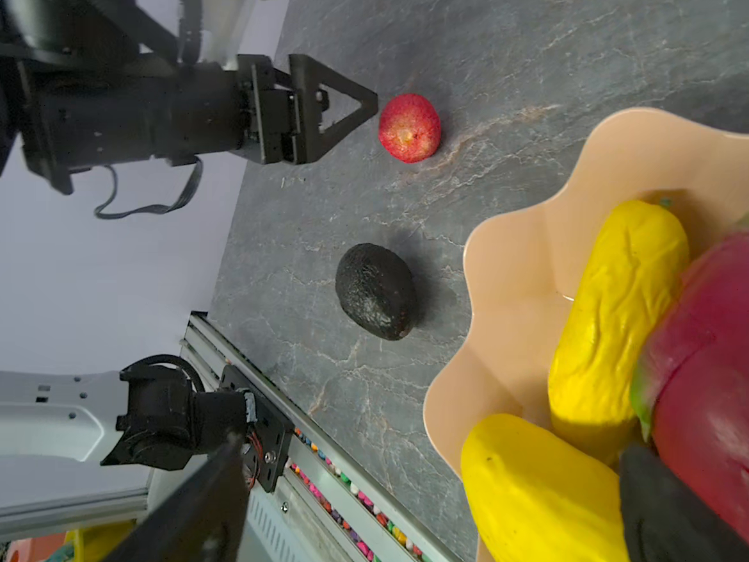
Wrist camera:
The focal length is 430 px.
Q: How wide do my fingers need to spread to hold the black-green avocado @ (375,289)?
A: 3.1 inches
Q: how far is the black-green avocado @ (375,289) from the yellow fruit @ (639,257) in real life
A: 8.0 inches
